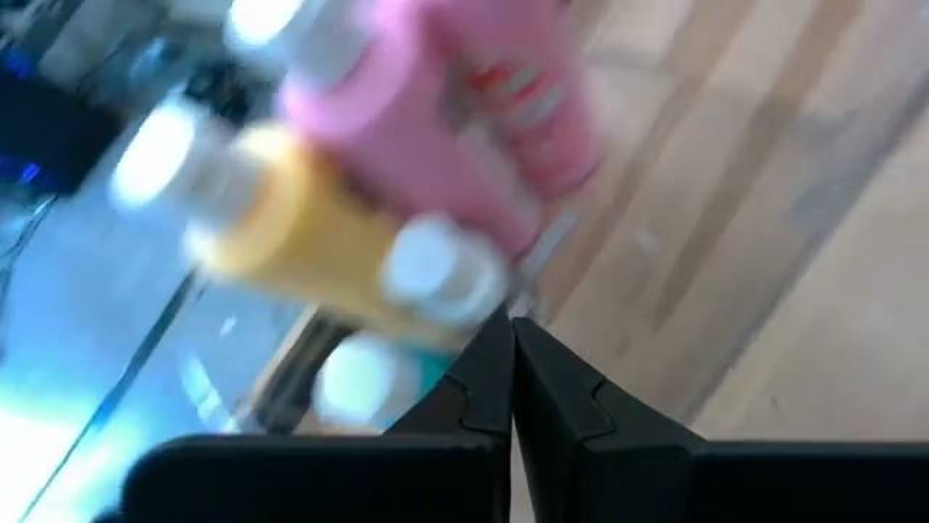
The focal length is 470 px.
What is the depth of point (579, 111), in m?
0.206
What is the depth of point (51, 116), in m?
2.009
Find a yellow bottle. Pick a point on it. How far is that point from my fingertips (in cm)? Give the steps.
Where the fingertips would meet: pixel (511, 348), depth ≈ 11.0 cm
Yellow bottle: pixel (285, 234), depth ≈ 13.1 cm
Ahead = object depth - fingertip depth = 13.1 - 11.0 = 2.1 cm
Right of the fingertips ≈ -6.1 cm
Down from the fingertips ≈ -2.8 cm
Total distance = √(ahead² + right² + down²) = √(2.1² + (-6.1)² + (-2.8)²) = 7.0 cm
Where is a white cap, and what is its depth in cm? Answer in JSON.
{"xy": [443, 269], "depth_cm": 14.9}
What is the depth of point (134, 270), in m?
1.925
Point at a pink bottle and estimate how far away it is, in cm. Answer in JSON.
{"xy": [363, 93], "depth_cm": 12.9}
